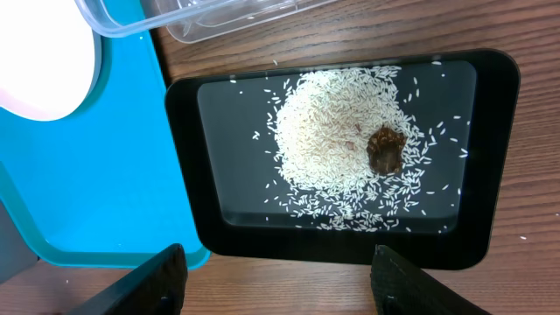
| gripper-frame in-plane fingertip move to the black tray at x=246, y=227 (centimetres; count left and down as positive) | [3.8, 14.1] |
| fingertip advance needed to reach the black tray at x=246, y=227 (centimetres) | 19.4 |
